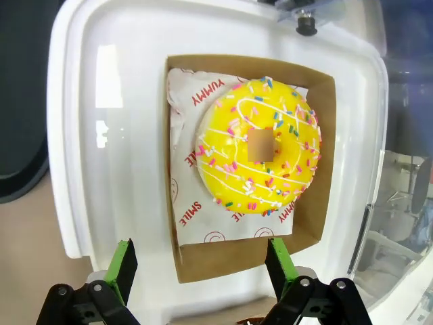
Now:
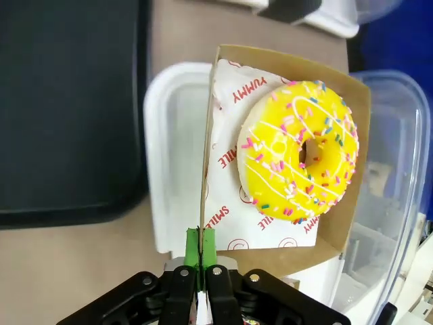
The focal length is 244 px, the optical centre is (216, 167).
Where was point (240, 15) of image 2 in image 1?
out of view
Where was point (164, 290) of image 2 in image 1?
on the gripper
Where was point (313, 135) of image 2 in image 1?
moved
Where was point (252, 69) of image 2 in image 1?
moved
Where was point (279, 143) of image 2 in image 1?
moved
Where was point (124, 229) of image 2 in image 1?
[32, 217]
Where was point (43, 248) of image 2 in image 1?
out of view
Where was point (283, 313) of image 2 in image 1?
on the gripper
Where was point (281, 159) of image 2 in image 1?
moved
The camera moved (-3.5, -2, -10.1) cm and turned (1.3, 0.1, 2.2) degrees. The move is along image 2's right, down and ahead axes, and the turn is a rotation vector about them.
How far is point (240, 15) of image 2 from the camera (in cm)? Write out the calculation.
In image 1: out of view, so can't triangulate
Depth by eye: about 24.4 cm
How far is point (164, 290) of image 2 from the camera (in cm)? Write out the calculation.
In image 1: it moves with the camera, so can't triangulate
Depth by eye: about 9.3 cm
